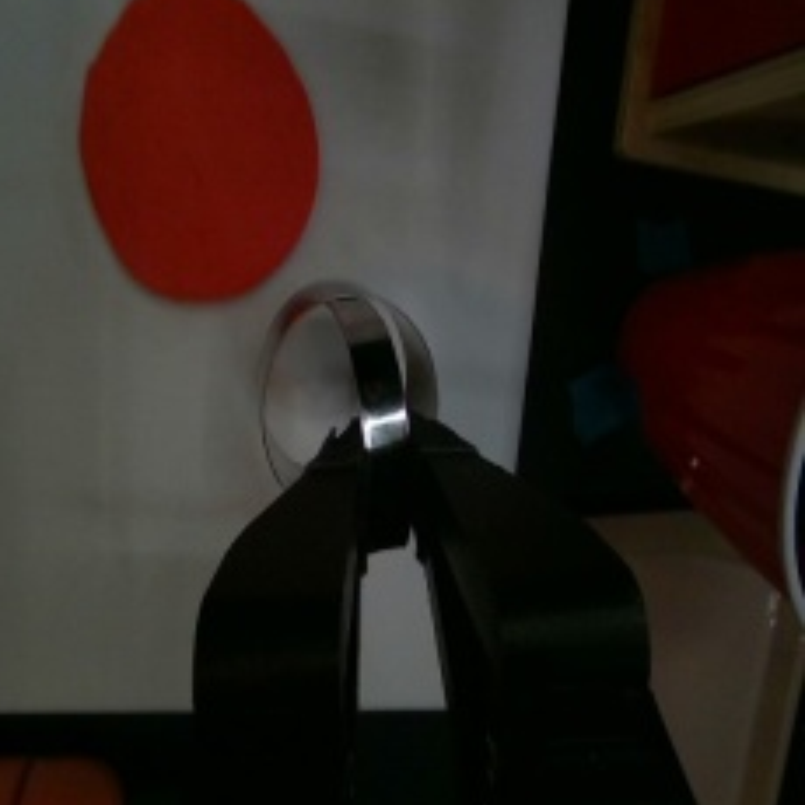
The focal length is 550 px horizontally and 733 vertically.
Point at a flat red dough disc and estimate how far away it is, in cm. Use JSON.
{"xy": [201, 134], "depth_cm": 22.0}
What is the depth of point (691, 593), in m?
0.285
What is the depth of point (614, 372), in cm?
25.9
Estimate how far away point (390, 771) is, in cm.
27.3
